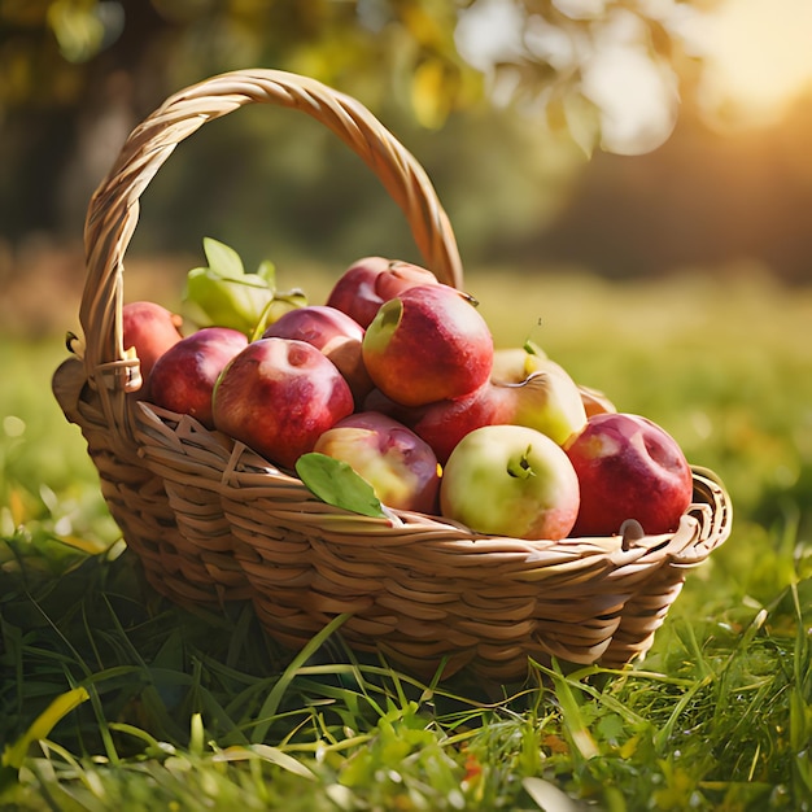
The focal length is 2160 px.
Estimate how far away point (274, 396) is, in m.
1.158
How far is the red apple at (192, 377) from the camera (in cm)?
120.2
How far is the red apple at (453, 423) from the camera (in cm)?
119.6
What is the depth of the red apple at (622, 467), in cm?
116.5
